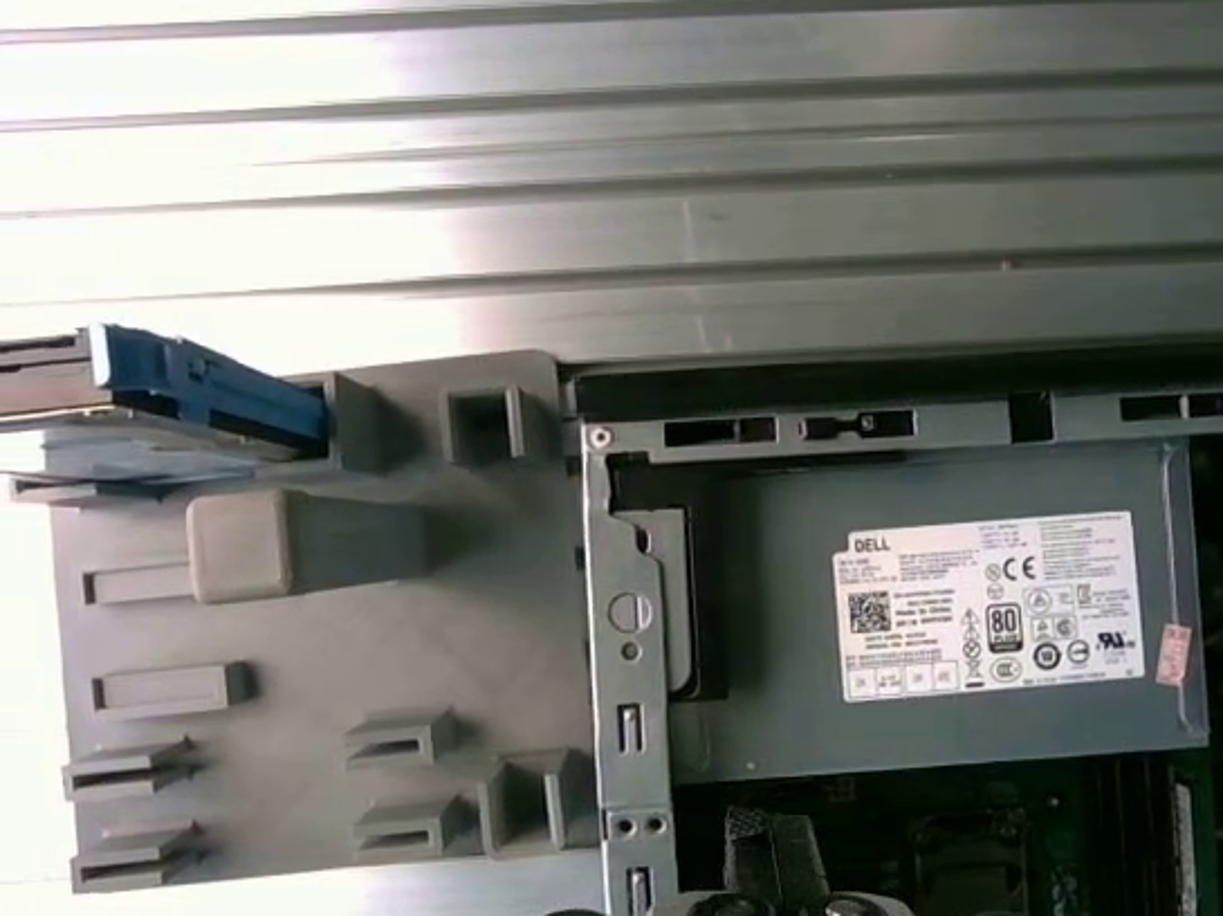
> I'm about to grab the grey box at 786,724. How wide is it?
7.7 centimeters
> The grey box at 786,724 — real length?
12.7 centimeters
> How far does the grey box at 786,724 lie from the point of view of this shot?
22.1 centimeters
